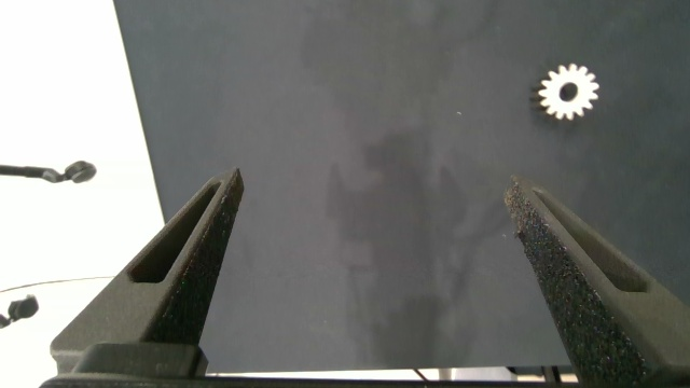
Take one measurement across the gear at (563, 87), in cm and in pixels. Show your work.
Real size ≈ 4.1 cm
Edges: (549, 75), (587, 108)
Size in pixels = sqrt((587 - 549)^2 + (108 - 75)^2) = 50 px
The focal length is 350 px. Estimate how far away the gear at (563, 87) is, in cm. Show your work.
Distance from the camera = focal length * real size / size in pixels = 350 * 4.1 / 50 = 28.7 cm
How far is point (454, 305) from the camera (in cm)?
35.0
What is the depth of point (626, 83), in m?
0.290
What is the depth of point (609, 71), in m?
0.290
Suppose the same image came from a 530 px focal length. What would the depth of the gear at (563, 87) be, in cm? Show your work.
Distance from the camera = focal length * real size / size in pixels = 530 * 4.1 / 50 = 43.5 cm
